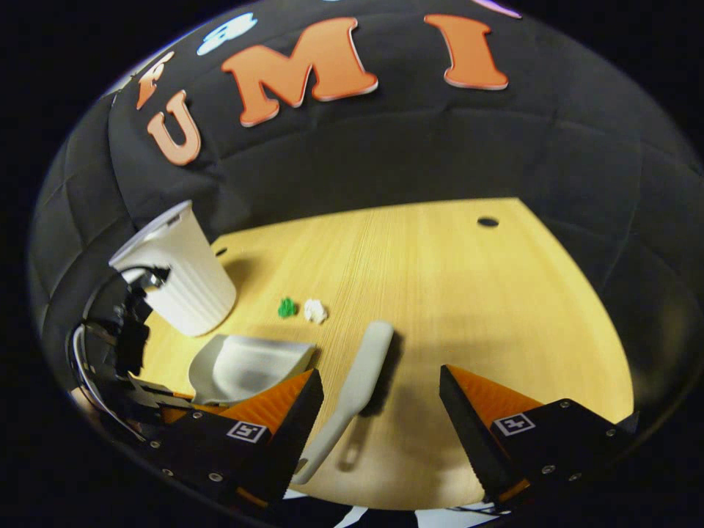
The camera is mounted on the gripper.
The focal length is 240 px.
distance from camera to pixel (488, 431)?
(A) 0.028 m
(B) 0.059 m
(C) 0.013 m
B

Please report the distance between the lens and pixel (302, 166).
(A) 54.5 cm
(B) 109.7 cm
A

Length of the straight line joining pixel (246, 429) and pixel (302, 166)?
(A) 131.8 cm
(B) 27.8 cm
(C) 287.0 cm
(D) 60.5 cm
D

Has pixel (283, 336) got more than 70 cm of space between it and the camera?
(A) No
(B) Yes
A

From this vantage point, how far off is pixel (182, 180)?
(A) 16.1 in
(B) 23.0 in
B

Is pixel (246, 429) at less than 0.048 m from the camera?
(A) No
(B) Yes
A

